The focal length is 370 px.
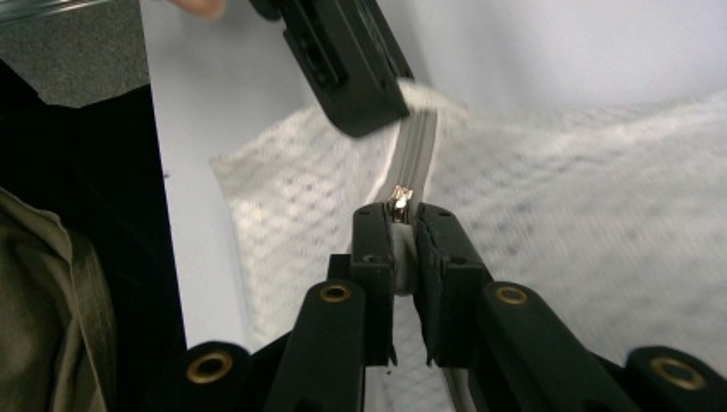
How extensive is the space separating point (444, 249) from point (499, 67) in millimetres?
134

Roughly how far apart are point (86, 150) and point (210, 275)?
22.3 centimetres

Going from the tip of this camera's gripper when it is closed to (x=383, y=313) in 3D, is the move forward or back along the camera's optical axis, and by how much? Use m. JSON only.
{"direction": "back", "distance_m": 0.036}

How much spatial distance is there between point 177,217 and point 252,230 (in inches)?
1.56

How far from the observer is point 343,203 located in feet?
0.513

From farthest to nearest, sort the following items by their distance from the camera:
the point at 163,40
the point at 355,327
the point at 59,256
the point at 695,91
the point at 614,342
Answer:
the point at 59,256, the point at 163,40, the point at 695,91, the point at 614,342, the point at 355,327

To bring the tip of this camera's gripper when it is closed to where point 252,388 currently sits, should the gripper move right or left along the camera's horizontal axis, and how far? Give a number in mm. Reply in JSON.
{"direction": "left", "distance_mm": 26}

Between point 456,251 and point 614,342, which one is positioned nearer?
point 456,251

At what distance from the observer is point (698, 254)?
0.148 metres

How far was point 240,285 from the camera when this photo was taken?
16.5 centimetres

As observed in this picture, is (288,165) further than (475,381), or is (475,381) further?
(288,165)

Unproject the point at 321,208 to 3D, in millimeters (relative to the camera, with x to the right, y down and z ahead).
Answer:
(-17, 1, 161)

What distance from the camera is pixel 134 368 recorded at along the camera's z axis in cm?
27.0

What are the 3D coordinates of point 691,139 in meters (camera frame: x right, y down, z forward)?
(0.142, -0.029, 0.159)

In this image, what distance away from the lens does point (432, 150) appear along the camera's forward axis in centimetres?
15.2

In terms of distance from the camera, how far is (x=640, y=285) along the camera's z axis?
0.149 m

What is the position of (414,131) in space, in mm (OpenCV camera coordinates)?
(20, -29, 143)

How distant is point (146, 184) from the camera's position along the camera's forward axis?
30.6 centimetres

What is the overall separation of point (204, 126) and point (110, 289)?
0.600 ft

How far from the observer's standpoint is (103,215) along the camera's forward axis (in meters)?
0.296

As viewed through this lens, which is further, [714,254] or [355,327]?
[714,254]

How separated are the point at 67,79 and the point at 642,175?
125.6cm

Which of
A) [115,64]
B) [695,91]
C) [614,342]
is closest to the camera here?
[614,342]

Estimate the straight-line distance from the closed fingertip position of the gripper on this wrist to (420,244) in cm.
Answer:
1.9

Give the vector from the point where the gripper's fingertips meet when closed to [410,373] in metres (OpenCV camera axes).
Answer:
(0.008, 0.051, 0.020)

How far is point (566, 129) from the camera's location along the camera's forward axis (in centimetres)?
16.5

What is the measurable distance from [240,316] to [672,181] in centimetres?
19.3
